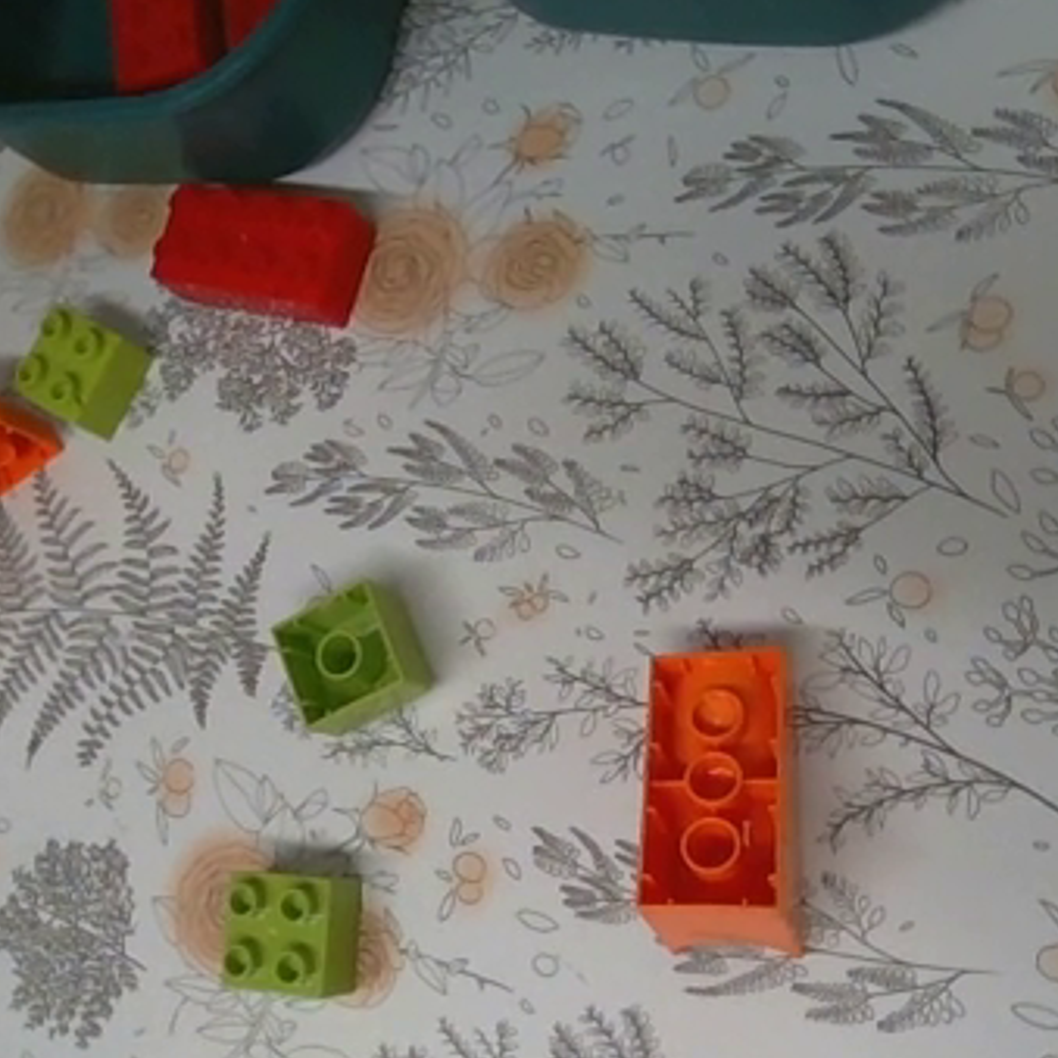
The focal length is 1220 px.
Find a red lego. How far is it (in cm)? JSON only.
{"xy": [263, 251], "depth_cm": 36.0}
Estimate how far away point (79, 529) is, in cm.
39.9
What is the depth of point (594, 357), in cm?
33.2
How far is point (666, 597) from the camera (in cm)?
31.4
